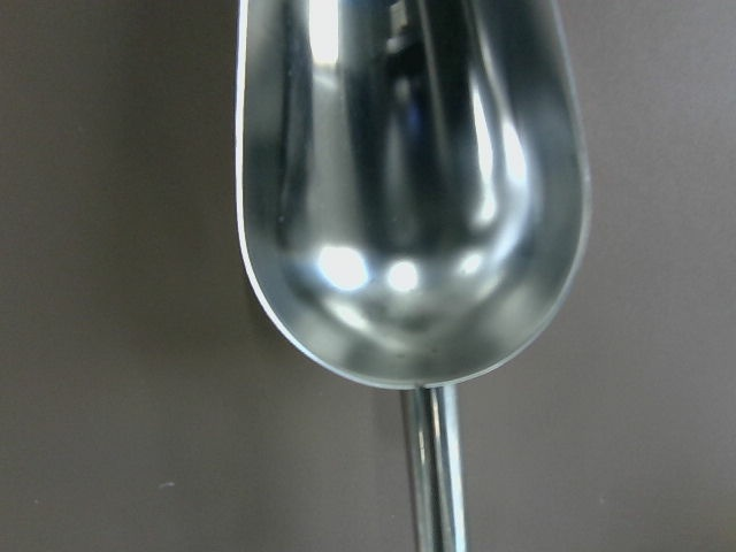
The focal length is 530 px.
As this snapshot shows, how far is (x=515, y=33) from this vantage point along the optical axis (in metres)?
0.150

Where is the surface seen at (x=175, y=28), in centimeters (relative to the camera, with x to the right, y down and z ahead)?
(-5.7, -7.2, 15.6)

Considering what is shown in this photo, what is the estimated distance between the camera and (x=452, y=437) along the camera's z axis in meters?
0.208

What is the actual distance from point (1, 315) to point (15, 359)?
1.7 cm

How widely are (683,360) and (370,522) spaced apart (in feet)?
0.477

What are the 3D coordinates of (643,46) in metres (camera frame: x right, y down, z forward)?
(0.087, -0.072, 0.169)

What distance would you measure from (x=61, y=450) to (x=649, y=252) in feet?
0.765

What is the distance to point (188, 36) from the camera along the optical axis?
157 mm

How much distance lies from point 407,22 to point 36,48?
0.355 ft

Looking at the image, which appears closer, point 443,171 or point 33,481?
point 443,171

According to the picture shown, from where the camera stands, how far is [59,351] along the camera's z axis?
189 mm

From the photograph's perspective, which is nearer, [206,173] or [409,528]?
[206,173]

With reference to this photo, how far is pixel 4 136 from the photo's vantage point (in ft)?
0.533

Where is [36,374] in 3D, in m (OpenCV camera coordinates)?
(-0.120, 0.036, 0.191)

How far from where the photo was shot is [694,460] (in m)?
0.232

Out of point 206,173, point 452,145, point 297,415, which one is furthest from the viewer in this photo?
point 297,415

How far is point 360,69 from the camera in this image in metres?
0.147

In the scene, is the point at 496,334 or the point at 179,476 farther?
the point at 179,476

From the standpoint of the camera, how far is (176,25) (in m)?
0.156

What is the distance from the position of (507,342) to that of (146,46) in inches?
5.50

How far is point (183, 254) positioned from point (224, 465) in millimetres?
89

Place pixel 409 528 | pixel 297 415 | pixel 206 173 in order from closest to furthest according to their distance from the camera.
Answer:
pixel 206 173 → pixel 297 415 → pixel 409 528

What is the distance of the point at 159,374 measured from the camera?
196mm
